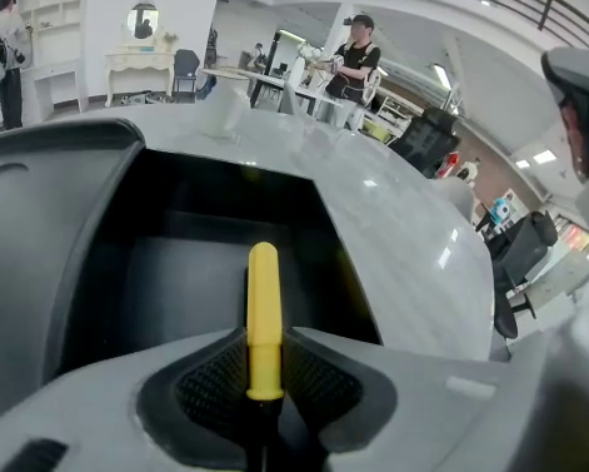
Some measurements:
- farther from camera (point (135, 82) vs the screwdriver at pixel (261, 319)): point (135, 82)
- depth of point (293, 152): 32.2 cm
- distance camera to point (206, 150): 22.8 cm
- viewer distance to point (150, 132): 21.6 cm
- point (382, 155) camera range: 60.4 cm
